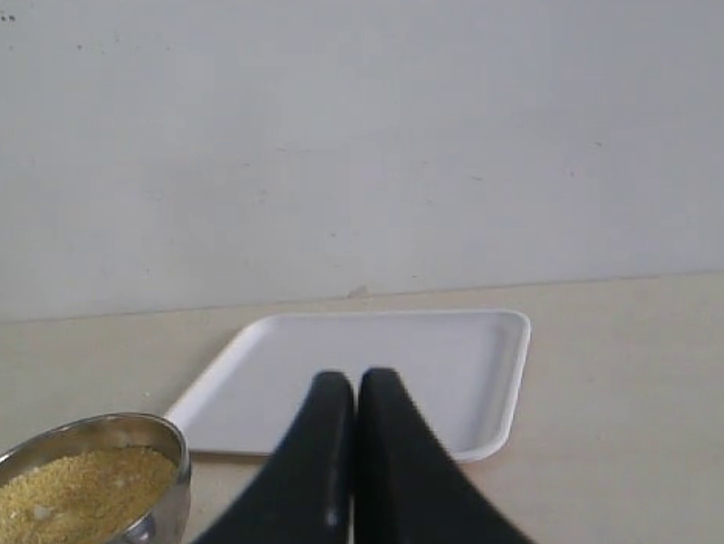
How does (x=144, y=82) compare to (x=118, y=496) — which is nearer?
(x=118, y=496)

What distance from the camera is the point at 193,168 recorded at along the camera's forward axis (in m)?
0.709

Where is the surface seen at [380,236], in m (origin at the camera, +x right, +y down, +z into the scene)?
(0.017, -0.033, 0.708)

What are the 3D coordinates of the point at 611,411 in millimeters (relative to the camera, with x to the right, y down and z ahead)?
(162, 90, 506)

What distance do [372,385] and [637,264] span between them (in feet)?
1.992

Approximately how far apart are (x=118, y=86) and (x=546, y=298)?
0.424 metres

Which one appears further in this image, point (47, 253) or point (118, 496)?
point (47, 253)

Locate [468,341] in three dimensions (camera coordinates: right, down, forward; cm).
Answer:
(8.6, 5.6, 61.9)

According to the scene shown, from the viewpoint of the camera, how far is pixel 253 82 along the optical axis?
65.4cm

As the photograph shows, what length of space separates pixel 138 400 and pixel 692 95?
50.2cm

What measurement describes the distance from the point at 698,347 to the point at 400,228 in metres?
0.267

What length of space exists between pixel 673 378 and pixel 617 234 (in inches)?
6.61

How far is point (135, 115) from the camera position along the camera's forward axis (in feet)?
2.265

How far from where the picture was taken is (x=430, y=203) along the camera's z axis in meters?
0.681

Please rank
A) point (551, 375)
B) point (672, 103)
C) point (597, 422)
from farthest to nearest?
point (672, 103), point (551, 375), point (597, 422)

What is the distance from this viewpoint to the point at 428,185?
0.672 m

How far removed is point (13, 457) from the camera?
1.565ft

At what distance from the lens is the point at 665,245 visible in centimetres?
65.4

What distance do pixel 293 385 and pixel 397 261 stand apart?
0.564 ft

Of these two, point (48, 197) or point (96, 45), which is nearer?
point (96, 45)

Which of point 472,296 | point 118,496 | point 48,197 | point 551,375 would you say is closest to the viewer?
point 118,496

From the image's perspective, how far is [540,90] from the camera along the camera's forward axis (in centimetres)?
61.0

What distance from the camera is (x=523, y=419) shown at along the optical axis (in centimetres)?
51.5
